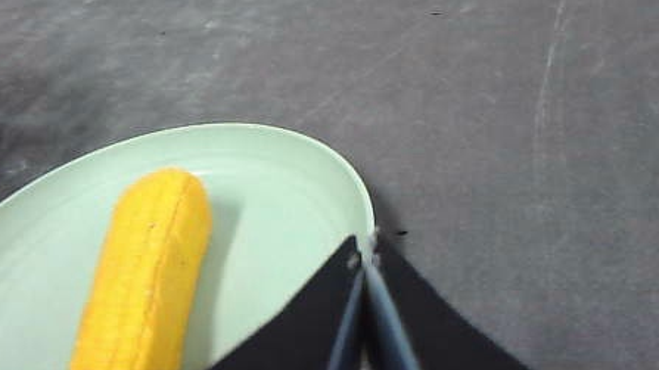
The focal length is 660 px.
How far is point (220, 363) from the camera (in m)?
0.083
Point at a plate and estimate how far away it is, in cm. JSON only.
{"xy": [280, 199], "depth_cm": 33.5}
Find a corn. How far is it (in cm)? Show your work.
Pixel: (149, 274)
Edges: (97, 266), (194, 288)
Span in the image = sqrt((194 - 97)^2 + (288 - 266)^2) = 99 px
Actual span ≈ 4.0 cm
Depth = focal length * actual span / span in the image = 660 * 4.0 / 99 = 26.7 cm
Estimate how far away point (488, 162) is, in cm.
34.6
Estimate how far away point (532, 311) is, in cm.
26.4
